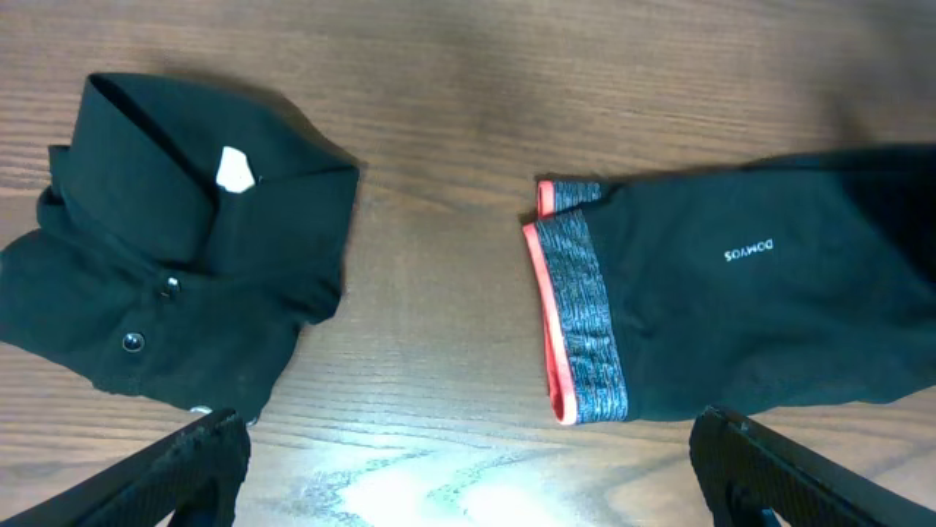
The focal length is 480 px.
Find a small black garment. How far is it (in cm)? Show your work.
Location: (170, 277)
Opposite edges: (117, 393), (251, 102)
Span in the image = √((251 - 117)² + (393 - 102)²) = 320 px
Physical span ≈ 20.6 cm
Depth = focal length · physical span / span in the image = 480 · 20.6 / 320 = 30.9 cm
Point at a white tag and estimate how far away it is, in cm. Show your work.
Location: (236, 180)
Opposite edges: (232, 192), (242, 152)
Span in the image = √((242 - 232)² + (192 - 152)²) = 41 px
Physical span ≈ 2.9 cm
Depth = focal length · physical span / span in the image = 480 · 2.9 / 41 = 34.0 cm
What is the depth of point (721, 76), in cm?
41.2
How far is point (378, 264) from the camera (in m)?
0.366
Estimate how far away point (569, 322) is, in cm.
33.4
